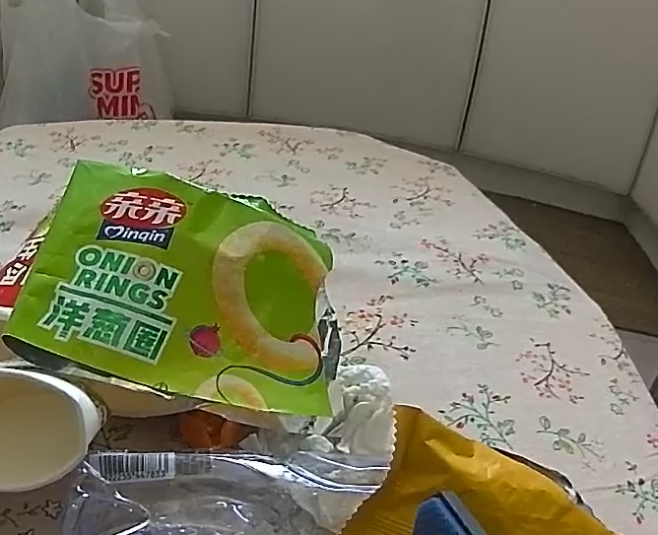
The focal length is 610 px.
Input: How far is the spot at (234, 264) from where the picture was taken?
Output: around 25.4 cm
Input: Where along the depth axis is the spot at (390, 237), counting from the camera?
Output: around 45.5 cm
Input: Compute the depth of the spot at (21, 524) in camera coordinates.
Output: around 21.0 cm
